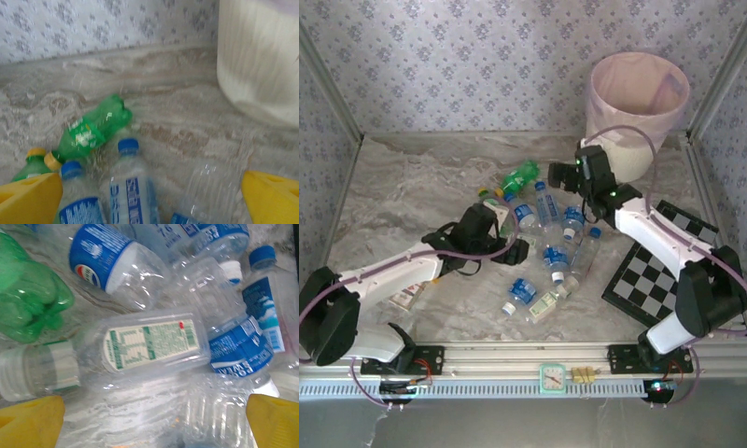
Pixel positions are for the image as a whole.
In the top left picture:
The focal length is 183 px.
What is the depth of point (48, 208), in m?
0.083
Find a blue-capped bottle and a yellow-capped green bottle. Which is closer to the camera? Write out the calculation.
Blue-capped bottle: at (128, 187), depth ~ 23.1 cm
Yellow-capped green bottle: at (91, 128), depth ~ 28.6 cm
Depths: 23.1 < 28.6
Answer: blue-capped bottle
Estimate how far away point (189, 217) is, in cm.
19.9
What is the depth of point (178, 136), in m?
0.310
